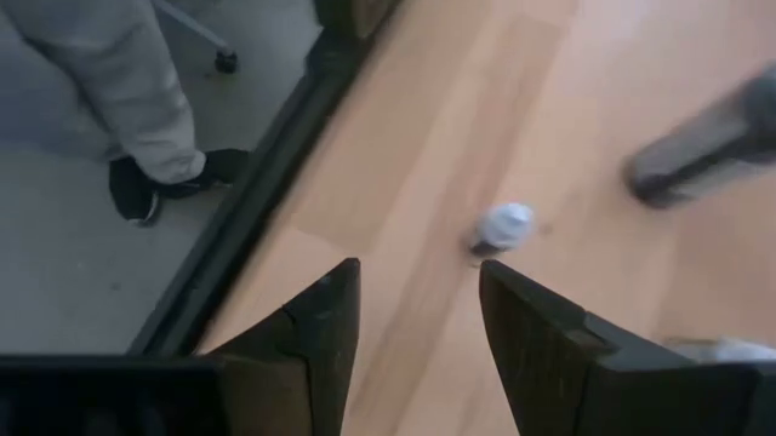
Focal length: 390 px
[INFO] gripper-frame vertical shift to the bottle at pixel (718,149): Up 1.0 in.
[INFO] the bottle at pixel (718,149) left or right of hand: Right.
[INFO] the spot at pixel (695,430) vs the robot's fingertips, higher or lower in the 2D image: Lower.
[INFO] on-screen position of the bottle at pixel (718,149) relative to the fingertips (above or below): Above.
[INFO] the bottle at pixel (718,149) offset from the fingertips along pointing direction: 2.5 in.
